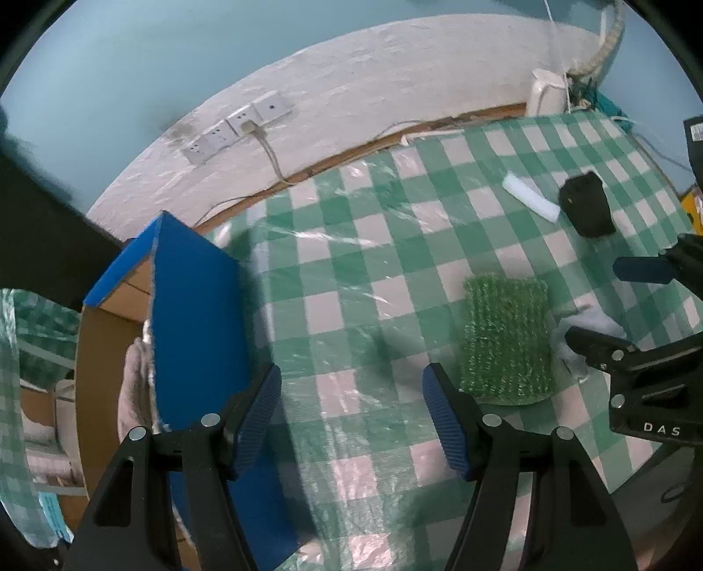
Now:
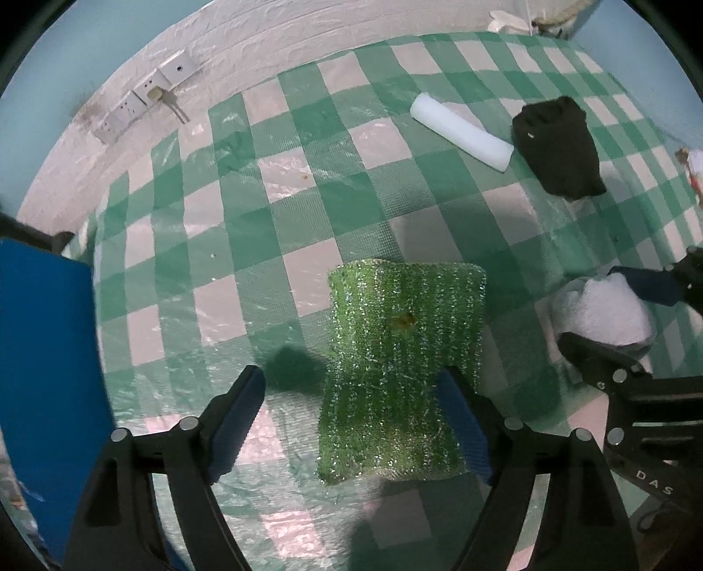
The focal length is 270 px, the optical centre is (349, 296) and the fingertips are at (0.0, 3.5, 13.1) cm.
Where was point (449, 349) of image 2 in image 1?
[530, 322]
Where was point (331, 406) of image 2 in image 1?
[471, 350]
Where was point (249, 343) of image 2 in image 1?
[417, 317]
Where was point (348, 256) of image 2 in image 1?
[474, 269]
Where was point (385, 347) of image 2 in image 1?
[497, 318]
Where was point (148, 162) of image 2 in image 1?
[311, 188]
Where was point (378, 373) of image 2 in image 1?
[494, 331]
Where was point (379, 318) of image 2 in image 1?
[494, 304]
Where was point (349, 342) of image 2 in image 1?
[478, 316]
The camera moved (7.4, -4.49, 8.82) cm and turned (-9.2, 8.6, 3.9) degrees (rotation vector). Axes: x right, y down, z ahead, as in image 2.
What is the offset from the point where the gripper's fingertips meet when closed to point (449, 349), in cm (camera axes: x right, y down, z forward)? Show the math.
Same point in image 1: (530, 322)
Lens distortion: significant, but it mostly cancels in the depth
Without the rotation = (530, 322) rotated by (9.2, -8.6, -3.9) degrees = (476, 268)
Parallax in y = 268 - 349 = -81 px
Pixels from centre = 268 - 296 = -28 px
Depth = (focal length * move down - pixels from centre * move ahead) / parallax = (270 * (-4.49) - (-28) * 8.82) / (-81) = (-1212.3 - (-246.96)) / (-81) = -965.34 / (-81) = 11.9 cm
Right of the camera ≈ 4.7 cm
Down from the camera ≈ 2.5 cm
Offset = (right, down, depth) - fingertips = (4.7, 2.5, 11.9) - (0.0, 3.5, 13.1) = (4.7, -1.0, -1.2) cm
Would the fingertips close on that exact spot? maybe
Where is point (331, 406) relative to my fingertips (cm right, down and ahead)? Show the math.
Same point in image 1: (471, 350)
Lens distortion: small
Without the rotation = (471, 350) rotated by (9.2, -8.6, -3.9) degrees = (425, 298)
Parallax in y = 298 - 406 = -108 px
Pixels from centre = 298 - 296 = 2 px
Depth = (focal length * move down - pixels from centre * move ahead) / parallax = (270 * (-4.49) - 2 * 8.82) / (-108) = (-1212.3 - 17.64) / (-108) = -1229.94 / (-108) = 11.4 cm
Right of the camera ≈ -0.8 cm
Down from the camera ≈ 5.0 cm
Offset = (right, down, depth) - fingertips = (-0.8, 5.0, 11.4) - (0.0, 3.5, 13.1) = (-0.8, 1.5, -1.7) cm
Would the fingertips close on that exact spot? maybe
